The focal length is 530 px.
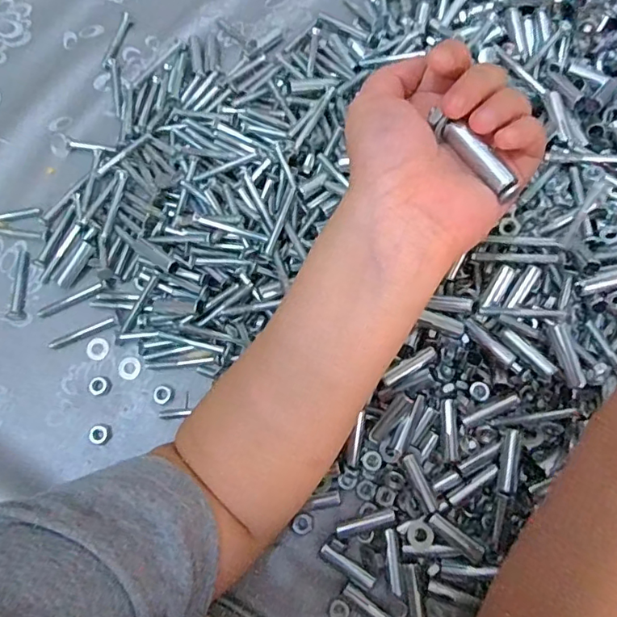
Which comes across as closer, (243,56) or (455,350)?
(455,350)

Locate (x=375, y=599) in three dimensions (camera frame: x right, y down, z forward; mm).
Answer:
(43, 185, 335)

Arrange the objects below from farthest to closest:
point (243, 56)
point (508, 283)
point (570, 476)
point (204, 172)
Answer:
1. point (243, 56)
2. point (204, 172)
3. point (508, 283)
4. point (570, 476)

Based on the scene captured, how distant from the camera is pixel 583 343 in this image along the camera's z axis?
329 mm

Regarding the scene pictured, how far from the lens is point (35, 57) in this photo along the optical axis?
18.40 inches

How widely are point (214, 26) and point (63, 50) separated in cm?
13.7

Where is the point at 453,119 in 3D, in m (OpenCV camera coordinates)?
(0.065, -0.085, 0.238)

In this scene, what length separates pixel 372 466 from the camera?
0.35m

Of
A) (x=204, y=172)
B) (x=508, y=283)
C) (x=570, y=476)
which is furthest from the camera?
(x=204, y=172)

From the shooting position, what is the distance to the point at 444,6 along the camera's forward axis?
17.70 inches

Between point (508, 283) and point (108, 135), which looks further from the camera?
point (108, 135)

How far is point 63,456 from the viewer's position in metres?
0.36

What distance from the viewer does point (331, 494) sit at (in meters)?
0.35

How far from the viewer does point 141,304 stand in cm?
38.5

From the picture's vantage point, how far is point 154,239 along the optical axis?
39.5cm

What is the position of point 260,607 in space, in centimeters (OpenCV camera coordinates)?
(-3.1, 19.1, 33.6)

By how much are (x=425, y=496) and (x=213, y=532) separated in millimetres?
140

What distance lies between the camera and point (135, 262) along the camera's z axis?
0.40 m

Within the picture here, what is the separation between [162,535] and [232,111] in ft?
1.03

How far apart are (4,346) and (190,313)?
14.4cm

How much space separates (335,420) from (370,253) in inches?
3.56

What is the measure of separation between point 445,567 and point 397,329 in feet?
0.62

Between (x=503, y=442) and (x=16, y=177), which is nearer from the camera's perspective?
(x=503, y=442)
